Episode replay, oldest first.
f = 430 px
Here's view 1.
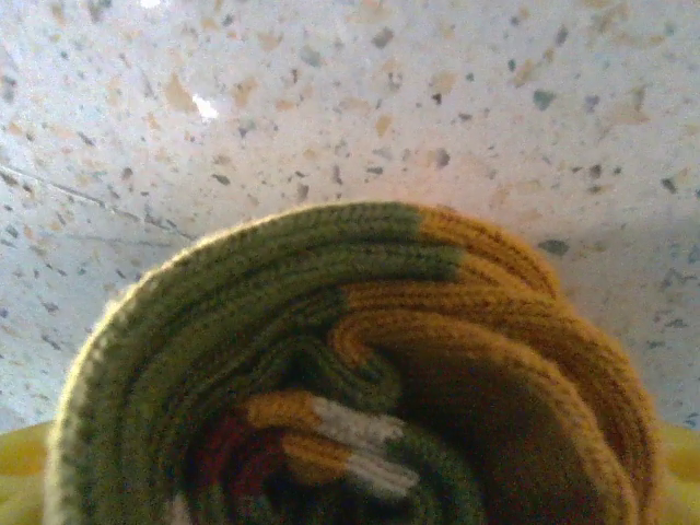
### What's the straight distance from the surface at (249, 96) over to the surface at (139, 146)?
21 mm.

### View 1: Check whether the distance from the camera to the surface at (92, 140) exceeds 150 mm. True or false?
False.

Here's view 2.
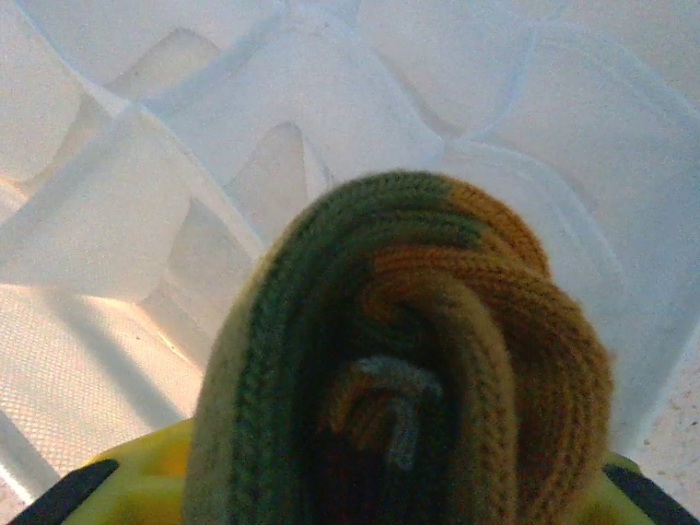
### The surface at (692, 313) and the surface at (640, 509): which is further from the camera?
The surface at (692, 313).

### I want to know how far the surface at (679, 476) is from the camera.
199 mm.

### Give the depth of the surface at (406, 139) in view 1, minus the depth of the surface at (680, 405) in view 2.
-146 mm.

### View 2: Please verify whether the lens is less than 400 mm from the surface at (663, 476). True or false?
True.

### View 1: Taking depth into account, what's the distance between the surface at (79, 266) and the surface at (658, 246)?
104 mm.

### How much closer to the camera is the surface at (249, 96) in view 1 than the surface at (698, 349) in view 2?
154 mm.

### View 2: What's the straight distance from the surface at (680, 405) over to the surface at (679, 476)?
32 mm.

